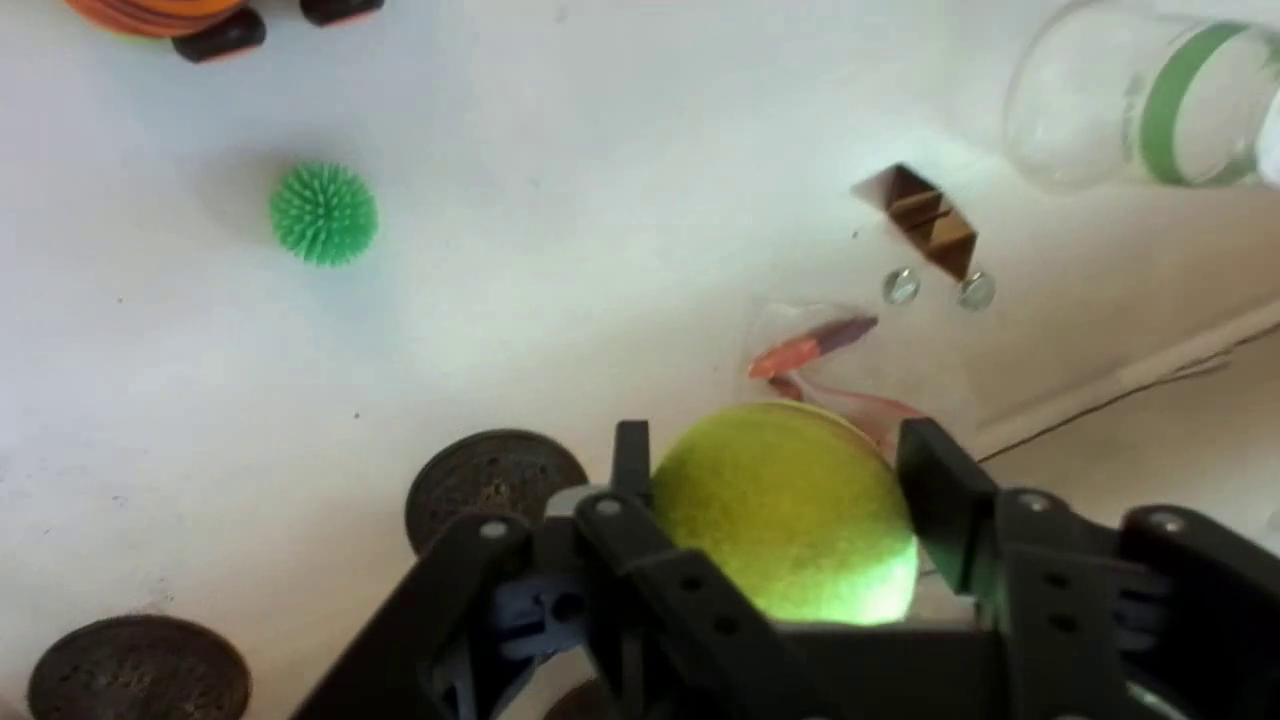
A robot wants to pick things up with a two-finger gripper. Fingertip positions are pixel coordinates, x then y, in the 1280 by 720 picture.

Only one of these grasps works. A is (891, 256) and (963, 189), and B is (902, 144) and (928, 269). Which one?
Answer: A

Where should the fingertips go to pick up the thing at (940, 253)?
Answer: [[895, 256], [958, 189]]

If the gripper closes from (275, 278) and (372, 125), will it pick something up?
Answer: Yes

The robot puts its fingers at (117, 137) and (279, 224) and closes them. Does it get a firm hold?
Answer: No

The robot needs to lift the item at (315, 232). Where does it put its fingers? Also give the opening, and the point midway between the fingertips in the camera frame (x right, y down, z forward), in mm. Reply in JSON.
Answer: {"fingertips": [[256, 165], [398, 246]], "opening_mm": 58, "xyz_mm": [-125, -62, 291]}

